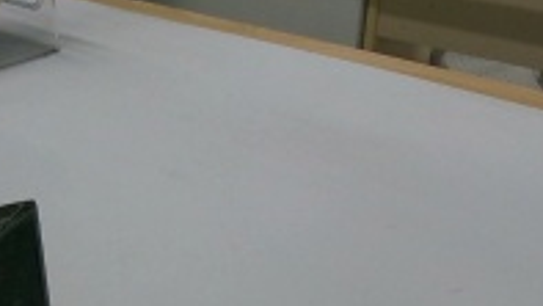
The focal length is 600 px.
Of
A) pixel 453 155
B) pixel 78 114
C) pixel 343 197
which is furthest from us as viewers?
pixel 78 114

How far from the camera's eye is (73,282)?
232mm

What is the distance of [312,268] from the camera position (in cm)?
24.6

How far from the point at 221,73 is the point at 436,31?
46.47 inches

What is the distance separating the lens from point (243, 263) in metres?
0.25

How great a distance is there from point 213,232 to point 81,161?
97mm

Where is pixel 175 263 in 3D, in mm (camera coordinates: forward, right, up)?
(246, -40, -46)

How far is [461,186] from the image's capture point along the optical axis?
12.29 inches

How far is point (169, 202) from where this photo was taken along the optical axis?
0.29m

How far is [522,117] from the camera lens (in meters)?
0.39

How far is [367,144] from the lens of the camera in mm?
349

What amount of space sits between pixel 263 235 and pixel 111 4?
0.45 meters

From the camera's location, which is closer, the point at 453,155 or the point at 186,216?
the point at 186,216

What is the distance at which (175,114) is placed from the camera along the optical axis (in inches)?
14.90

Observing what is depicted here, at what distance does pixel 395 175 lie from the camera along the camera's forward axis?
32.0 centimetres

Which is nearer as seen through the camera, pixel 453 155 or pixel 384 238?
pixel 384 238

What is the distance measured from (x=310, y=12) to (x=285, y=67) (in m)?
1.21

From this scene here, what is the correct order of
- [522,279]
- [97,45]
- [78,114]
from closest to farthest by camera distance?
[522,279], [78,114], [97,45]

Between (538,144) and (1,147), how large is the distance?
31.0 cm

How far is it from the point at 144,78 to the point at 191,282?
9.03 inches

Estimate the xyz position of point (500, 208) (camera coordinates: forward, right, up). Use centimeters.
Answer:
(29.4, 11.3, -2.7)

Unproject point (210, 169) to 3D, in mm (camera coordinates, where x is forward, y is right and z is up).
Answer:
(316, -32, -9)

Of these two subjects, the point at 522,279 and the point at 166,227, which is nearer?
the point at 522,279
